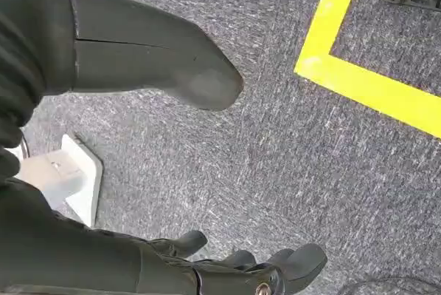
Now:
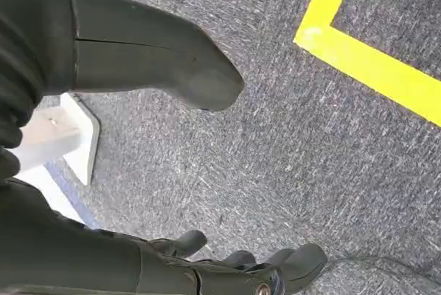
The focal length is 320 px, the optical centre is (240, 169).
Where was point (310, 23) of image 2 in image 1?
[309, 53]
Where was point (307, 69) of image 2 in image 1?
[310, 97]
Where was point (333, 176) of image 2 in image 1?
[345, 198]
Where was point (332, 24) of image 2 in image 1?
[330, 53]
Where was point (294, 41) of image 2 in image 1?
[295, 70]
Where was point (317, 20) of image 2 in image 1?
[316, 50]
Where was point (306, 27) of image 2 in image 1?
[305, 57]
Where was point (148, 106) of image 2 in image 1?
[152, 143]
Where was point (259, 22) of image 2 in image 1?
[258, 56]
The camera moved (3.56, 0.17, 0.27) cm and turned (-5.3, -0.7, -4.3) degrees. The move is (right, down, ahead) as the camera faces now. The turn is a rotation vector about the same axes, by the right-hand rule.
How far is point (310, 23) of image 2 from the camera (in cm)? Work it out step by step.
Match in image 1: (309, 53)
Lens distortion: small
Without the rotation = (309, 53) rotated by (5.3, 0.7, 4.3) degrees = (326, 24)
Shift in x = 326 - 310 = 16 px
Pixels from centre = 326 - 240 = 86 px
Depth = (focal length * move right - pixels from centre * move ahead) / shift = (320 * 3.56 - 86 * 0.27) / 16 = (1139.2 - 23.22) / 16 = 1115.98 / 16 = 69.7 cm
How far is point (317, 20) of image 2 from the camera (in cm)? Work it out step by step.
Match in image 1: (316, 50)
Lens distortion: small
Without the rotation = (316, 50) rotated by (5.3, 0.7, 4.3) degrees = (333, 21)
Shift in x = 333 - 317 = 16 px
Pixels from centre = 333 - 240 = 93 px
Depth = (focal length * move right - pixels from centre * move ahead) / shift = (320 * 3.56 - 93 * 0.27) / 16 = (1139.2 - 25.11) / 16 = 1114.09 / 16 = 69.6 cm
